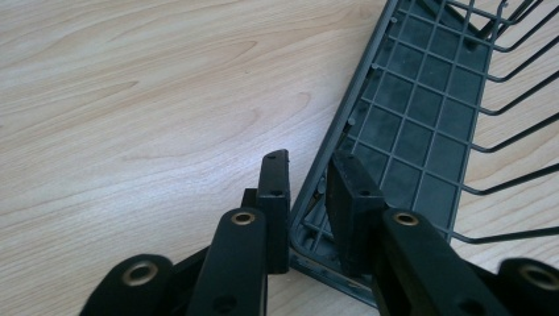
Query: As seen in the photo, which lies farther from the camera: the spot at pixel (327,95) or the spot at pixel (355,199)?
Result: spot at pixel (327,95)
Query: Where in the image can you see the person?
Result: Not found.
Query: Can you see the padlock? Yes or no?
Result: No.
